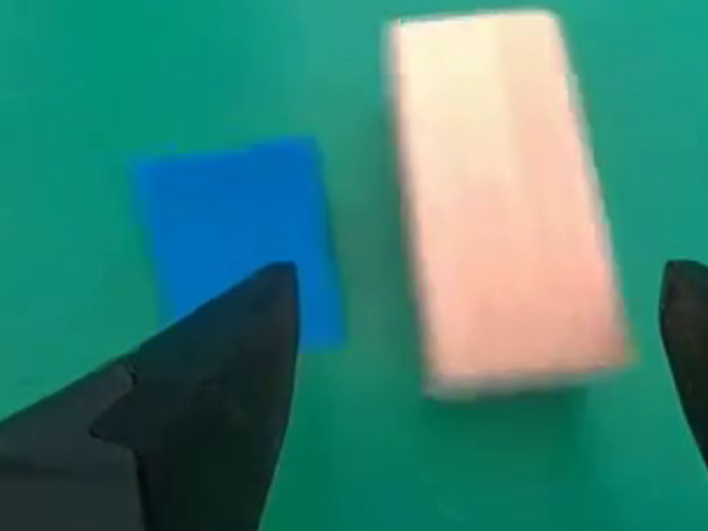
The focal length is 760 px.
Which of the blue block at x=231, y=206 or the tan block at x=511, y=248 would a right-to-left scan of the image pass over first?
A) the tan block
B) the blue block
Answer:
A
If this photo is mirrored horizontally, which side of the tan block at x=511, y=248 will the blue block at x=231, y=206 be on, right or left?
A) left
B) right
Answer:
B
